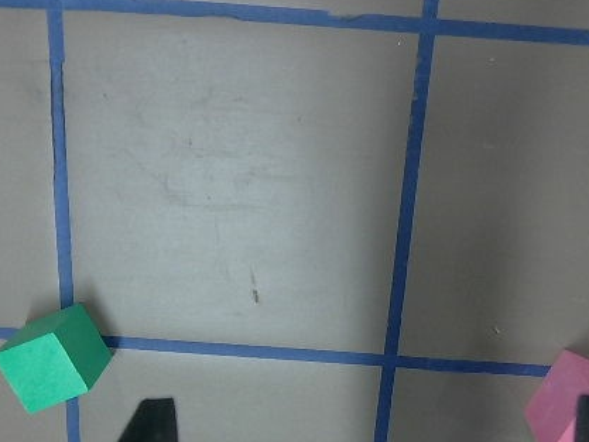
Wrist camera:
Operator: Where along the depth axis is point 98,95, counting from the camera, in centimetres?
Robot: The picture puts point 98,95 at a depth of 44.9cm.
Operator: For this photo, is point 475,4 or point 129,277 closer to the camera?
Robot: Between point 475,4 and point 129,277, the one closer to the camera is point 475,4.
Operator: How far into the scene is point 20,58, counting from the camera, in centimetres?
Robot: Point 20,58 sits 44.6cm from the camera.
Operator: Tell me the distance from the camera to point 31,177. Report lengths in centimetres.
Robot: The picture puts point 31,177 at a depth of 46.7cm.
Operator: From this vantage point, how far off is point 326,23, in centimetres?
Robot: In camera coordinates, point 326,23 has a depth of 42.6cm.
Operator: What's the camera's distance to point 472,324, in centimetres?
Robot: Relative to the camera, point 472,324 sits at a depth of 47.6cm.
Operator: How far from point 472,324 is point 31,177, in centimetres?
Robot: The 3D distance between point 31,177 and point 472,324 comes to 32.9cm.
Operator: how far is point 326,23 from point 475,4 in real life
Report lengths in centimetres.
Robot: Going straight from point 475,4 to point 326,23 covers 9.4cm.
